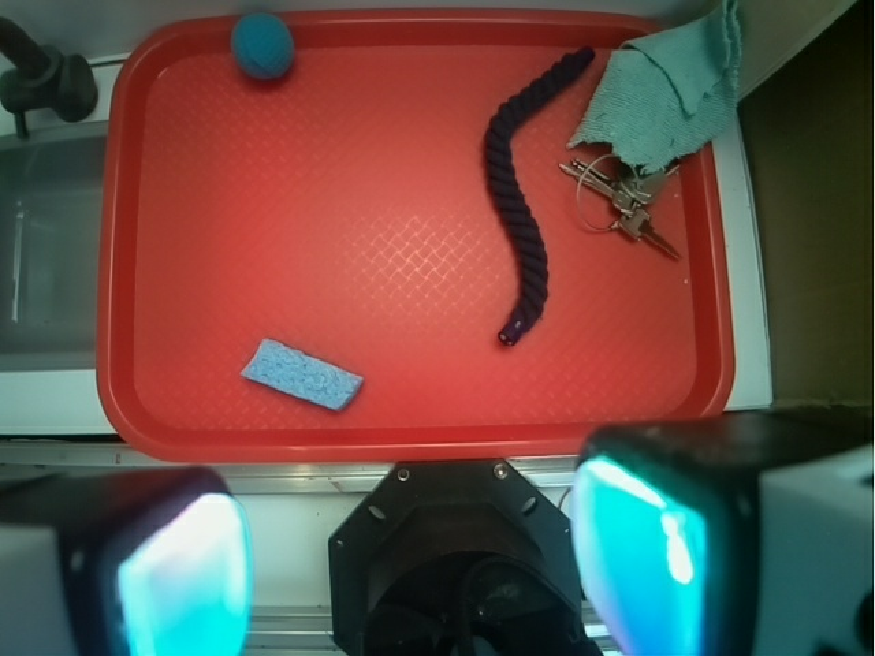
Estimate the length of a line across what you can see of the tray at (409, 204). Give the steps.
Physical size ≈ 42.0 cm
Opposite edges: (101, 242), (720, 228)
Apparent size = √((720 - 101)² + (242 - 228)²) = 619 px
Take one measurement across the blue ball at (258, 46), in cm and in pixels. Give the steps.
Physical size ≈ 4.1 cm
Opposite edges: (231, 46), (294, 46)
Apparent size = 294 - 231 = 63 px
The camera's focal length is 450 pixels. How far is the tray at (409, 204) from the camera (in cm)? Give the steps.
Depth = focal length · physical size / apparent size = 450 · 42.0 / 619 = 30.5 cm
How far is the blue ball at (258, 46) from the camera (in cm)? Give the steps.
Depth = focal length · physical size / apparent size = 450 · 4.1 / 63 = 29.3 cm
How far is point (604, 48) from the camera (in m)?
0.32
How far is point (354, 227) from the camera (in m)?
0.30
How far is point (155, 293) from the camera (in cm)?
29.9
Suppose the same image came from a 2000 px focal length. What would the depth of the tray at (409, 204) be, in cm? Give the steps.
Depth = focal length · physical size / apparent size = 2000 · 42.0 / 619 = 135.7 cm
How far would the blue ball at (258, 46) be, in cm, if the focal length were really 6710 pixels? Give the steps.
Depth = focal length · physical size / apparent size = 6710 · 4.1 / 63 = 436.7 cm
